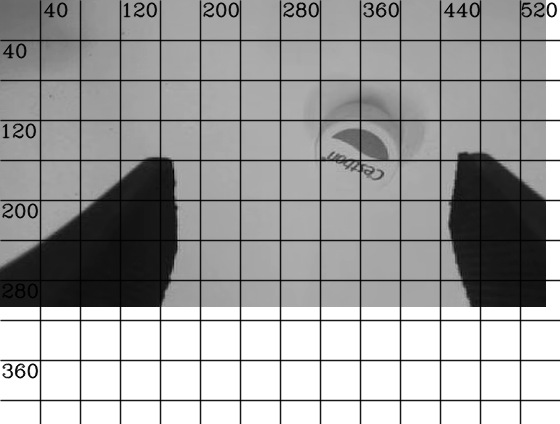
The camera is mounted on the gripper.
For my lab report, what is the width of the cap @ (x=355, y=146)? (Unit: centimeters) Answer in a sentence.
It's about 2.9 centimetres across.
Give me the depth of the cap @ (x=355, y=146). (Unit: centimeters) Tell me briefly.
About 18.8 centimetres.
